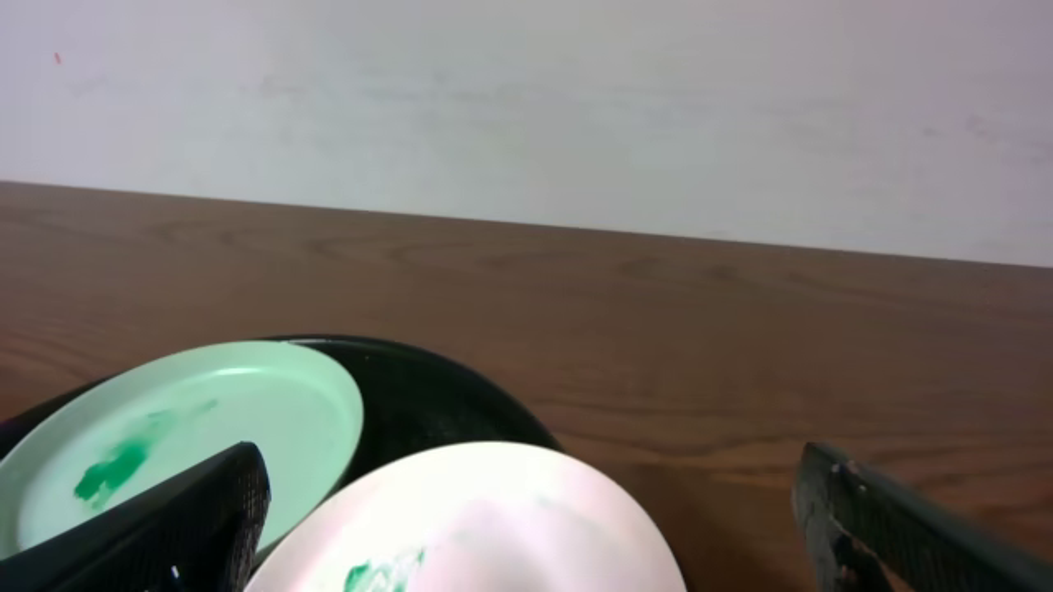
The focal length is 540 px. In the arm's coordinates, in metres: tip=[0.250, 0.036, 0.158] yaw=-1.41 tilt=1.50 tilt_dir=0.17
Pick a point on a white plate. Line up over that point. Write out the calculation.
White plate: pixel (484, 517)
Where the gripper would land: below the image
Offset right in the image ~ -0.022 m
Offset up in the image ~ 0.116 m
Image right, in the arm's axes = (cos(yaw), sin(yaw)) = (cos(-1.41), sin(-1.41)) = (0.160, -0.987)
Image up, in the arm's axes = (-sin(yaw), cos(yaw)) = (0.987, 0.160)
Move = offset right * image right + offset up * image up = -0.022 * (0.160, -0.987) + 0.116 * (0.987, 0.160) = (0.111, 0.040) m
Target = tip + move = (0.250, 0.036) + (0.111, 0.040) = (0.361, 0.076) m
Length of the move = sqrt(0.111**2 + 0.040**2) = 0.118 m
Lined up before moving (within 0.02 m)? 0.118 >= 0.02, so no
